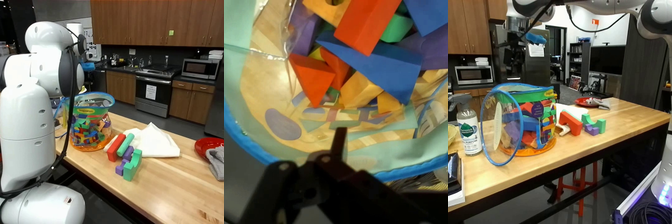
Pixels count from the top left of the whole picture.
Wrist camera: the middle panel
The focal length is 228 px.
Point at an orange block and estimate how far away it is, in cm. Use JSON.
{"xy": [357, 90], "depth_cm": 35.3}
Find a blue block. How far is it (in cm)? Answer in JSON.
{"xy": [381, 71], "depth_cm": 31.1}
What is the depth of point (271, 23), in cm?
43.2
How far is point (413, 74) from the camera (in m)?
0.304
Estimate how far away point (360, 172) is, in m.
0.097
